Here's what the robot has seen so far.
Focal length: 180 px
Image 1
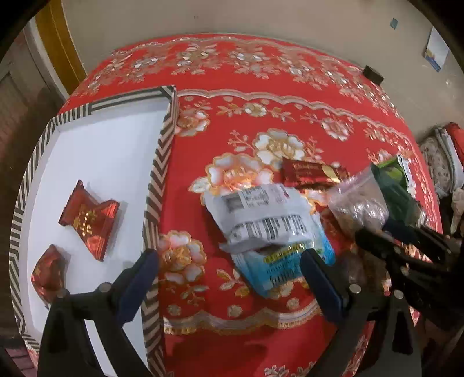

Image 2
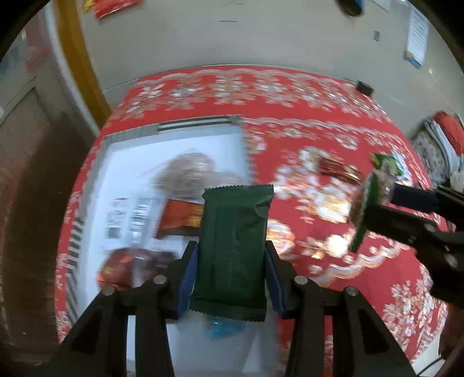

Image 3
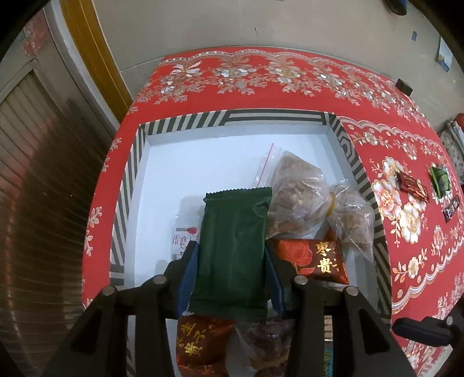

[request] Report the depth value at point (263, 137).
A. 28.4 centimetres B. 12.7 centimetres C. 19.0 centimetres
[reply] C
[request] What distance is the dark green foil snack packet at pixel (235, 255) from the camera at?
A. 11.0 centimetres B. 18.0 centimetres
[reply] A
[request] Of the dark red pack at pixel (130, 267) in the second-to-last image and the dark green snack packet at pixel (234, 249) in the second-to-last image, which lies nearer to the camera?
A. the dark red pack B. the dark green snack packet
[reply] B
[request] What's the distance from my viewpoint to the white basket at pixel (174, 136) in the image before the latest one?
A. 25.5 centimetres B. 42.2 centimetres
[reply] A
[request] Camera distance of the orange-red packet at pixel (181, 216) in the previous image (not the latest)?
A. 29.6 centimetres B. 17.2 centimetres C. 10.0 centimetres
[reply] B
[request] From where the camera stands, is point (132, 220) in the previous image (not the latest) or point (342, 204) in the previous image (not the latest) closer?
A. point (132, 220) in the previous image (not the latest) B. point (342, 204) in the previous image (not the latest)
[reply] A
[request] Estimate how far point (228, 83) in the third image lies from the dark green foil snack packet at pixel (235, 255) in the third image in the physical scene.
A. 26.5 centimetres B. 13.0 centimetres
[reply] A
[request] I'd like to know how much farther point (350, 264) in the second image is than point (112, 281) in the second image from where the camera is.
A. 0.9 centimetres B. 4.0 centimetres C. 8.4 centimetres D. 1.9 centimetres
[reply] B
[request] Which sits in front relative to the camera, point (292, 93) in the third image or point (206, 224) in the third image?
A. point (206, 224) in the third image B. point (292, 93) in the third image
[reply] A
